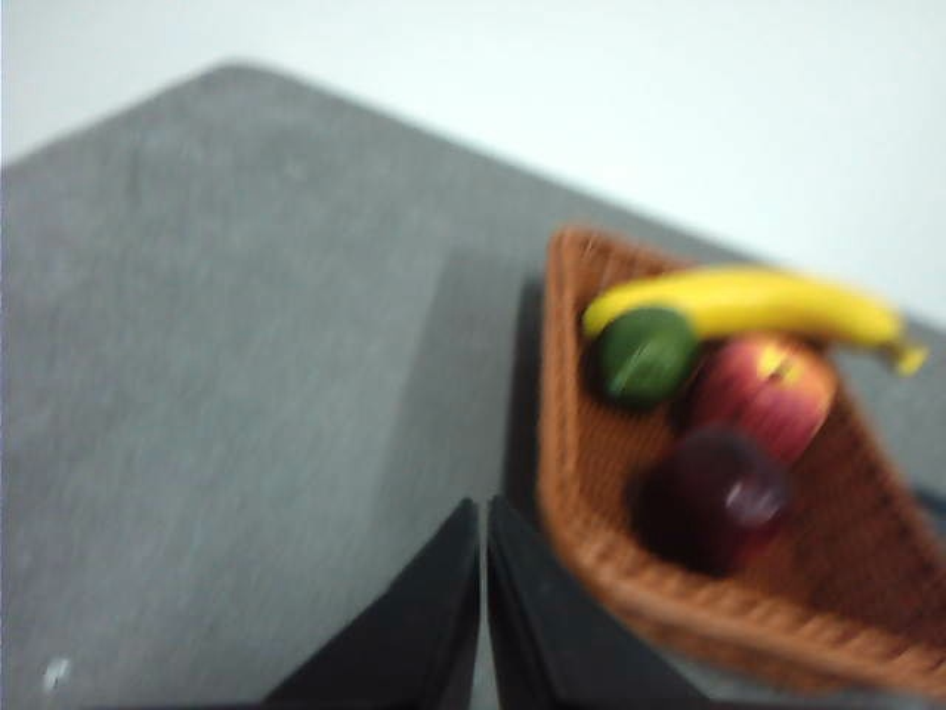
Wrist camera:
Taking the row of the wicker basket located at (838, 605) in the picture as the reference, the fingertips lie above it.
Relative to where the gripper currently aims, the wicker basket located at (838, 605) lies 6.6 inches right and 6.0 inches down.
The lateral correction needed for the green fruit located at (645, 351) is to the right.
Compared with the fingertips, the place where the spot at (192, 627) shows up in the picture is lower.
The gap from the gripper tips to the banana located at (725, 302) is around 13.8 inches.
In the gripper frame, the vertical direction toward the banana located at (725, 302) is down.
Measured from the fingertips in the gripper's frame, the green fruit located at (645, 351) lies 3.5 inches right, 2.2 inches down and 9.6 inches forward.
